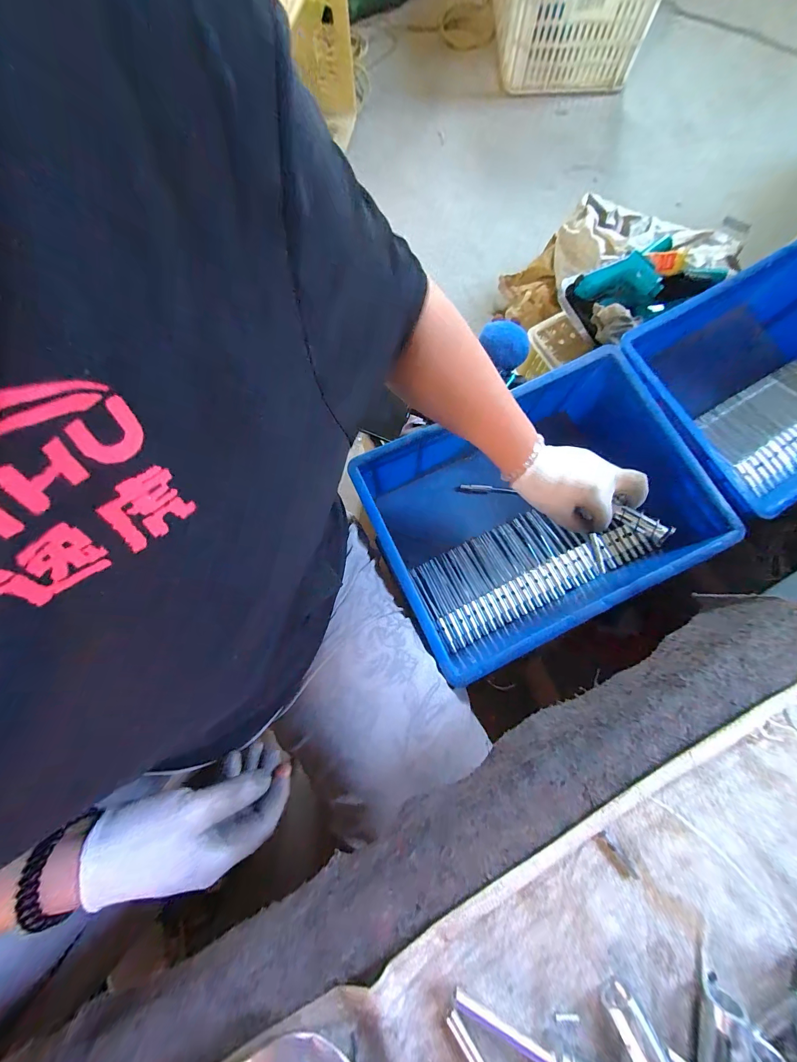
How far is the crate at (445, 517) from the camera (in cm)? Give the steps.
Edges: (401, 594), (685, 444)
True size ≈ 44.8 cm
Size in pixels = √((685 - 401)² + (594 - 444)²) = 321 px
Focal length ≈ 350 px
Distance = focal length × true size / size in pixels = 350 × 44.8 / 321 = 48.8 cm
